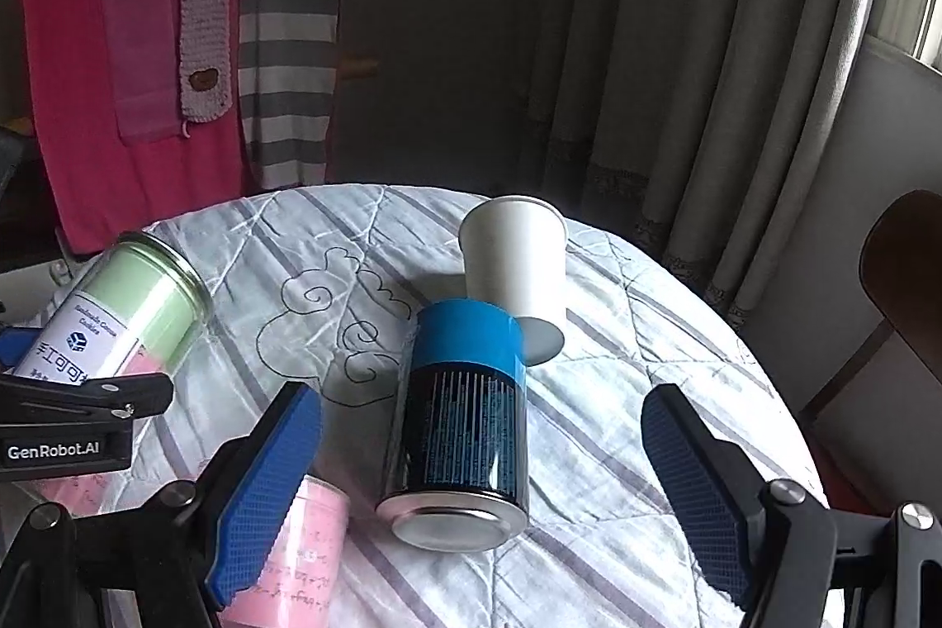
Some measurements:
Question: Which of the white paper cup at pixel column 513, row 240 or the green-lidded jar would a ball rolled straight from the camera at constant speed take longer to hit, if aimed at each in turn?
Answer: the white paper cup

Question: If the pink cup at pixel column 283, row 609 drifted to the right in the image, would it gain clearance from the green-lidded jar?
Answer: yes

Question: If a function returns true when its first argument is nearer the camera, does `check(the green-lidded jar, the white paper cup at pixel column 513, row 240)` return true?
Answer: yes

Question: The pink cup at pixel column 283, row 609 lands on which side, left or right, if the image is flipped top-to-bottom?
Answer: left

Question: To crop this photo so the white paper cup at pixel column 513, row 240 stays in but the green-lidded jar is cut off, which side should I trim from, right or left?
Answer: left

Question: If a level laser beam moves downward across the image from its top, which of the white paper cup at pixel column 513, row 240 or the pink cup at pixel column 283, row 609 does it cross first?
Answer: the white paper cup

